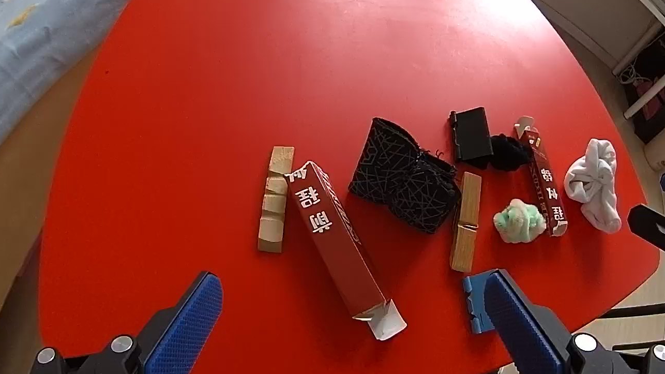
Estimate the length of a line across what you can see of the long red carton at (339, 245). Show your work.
Physical span ≈ 9.5 cm
Opposite edges: (298, 168), (388, 338)
Span in pixels = sqrt((388 - 298)^2 + (338 - 168)^2) = 192 px
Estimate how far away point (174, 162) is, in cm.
16.0
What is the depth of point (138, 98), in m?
0.173
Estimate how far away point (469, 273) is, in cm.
16.6
